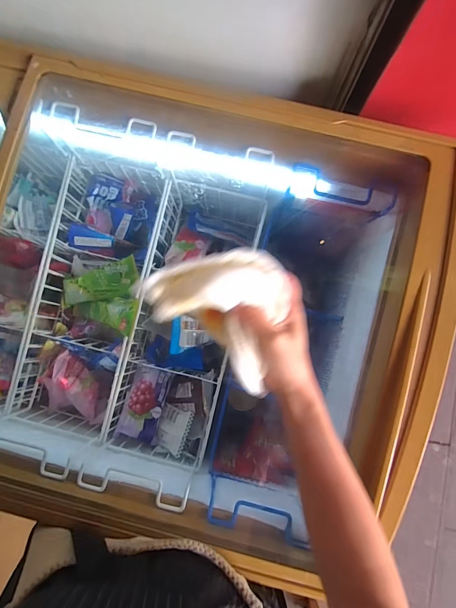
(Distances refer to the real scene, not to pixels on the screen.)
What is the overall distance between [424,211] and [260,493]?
0.519m

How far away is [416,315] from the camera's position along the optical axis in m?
0.419

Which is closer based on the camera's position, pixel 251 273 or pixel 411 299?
pixel 251 273

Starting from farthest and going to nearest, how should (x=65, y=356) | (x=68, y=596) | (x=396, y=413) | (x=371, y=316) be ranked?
(x=65, y=356) > (x=371, y=316) > (x=396, y=413) > (x=68, y=596)

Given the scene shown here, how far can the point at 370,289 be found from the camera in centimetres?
53.9

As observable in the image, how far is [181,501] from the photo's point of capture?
497 millimetres

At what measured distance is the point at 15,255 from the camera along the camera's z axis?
0.686 m

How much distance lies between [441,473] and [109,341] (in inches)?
50.96

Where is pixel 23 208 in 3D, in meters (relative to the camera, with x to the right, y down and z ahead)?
(-0.439, -0.203, 0.695)

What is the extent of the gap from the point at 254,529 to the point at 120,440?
0.295 metres

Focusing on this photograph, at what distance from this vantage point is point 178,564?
1.224 feet

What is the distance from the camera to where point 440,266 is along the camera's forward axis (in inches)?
16.77

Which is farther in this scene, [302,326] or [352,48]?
[352,48]

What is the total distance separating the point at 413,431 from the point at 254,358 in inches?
10.00

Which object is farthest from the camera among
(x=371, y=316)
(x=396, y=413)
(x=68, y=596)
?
(x=371, y=316)

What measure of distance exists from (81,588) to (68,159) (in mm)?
644

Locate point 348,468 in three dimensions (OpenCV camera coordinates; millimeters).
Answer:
(117, 159, 309)

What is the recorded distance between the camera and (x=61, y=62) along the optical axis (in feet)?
1.515

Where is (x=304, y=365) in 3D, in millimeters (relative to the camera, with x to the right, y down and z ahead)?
(79, 64, 333)

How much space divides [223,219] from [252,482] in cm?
53.9

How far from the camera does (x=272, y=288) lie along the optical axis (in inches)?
13.14

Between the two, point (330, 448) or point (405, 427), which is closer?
point (330, 448)

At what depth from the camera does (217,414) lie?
0.600 meters
